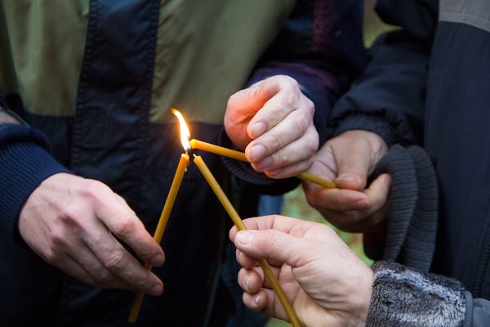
Q1. What depth does the camera see the burning candle at (167, 208) at? In centimeters, please. Answer in a sentence.
A1. The camera sees the burning candle at (167, 208) at a depth of 77.6 cm.

Q2. Pixel (260, 41) is how far from the camera? In centimeters, please. Answer in a sentence.
A2. Measured from the camera, pixel (260, 41) is 97.9 cm away.

Q3. What distance is pixel (166, 100) from the camera at? In centimeters, please. Answer in a sentence.
A3. In camera coordinates, pixel (166, 100) has a depth of 97.1 cm.

Q4. Measure how far the burning candle at (167, 208) and pixel (462, 51) are from each other. In centimeters, please. Answer in a sentence.
A4. A straight line from the burning candle at (167, 208) to pixel (462, 51) would be 39.2 cm long.

Q5. In this picture, how far from the camera is pixel (44, 274)? In centimeters, please. Answer in a sentence.
A5. From the viewpoint of this photo, pixel (44, 274) is 98.0 cm away.

Q6. What's the distance from my viewpoint to pixel (462, 51)? In centimeters, please. Answer in a sentence.
A6. The estimated depth of pixel (462, 51) from the camera is 94.4 cm.

Q7. Can you measure pixel (260, 41) to pixel (44, 274)? In centimeters, please. Answer in a sentence.
A7. The straight-line distance between pixel (260, 41) and pixel (44, 274) is 36.6 cm.

